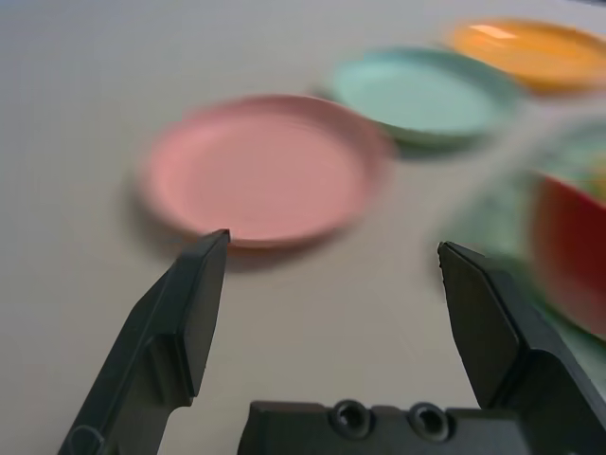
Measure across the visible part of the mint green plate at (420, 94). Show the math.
Physical span: about 17.5 cm
Opposite edges: (333, 77), (512, 113)
Apparent span = sqrt((512 - 333)^2 + (113 - 77)^2) = 183 px
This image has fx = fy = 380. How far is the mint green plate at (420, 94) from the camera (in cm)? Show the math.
Depth = focal length * physical span / apparent span = 380 * 17.5 / 183 = 36.3 cm
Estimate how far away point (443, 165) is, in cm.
31.0
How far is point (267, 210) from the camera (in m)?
0.266
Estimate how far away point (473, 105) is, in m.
0.371
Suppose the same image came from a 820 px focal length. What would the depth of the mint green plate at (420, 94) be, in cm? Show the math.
Depth = focal length * physical span / apparent span = 820 * 17.5 / 183 = 78.4 cm
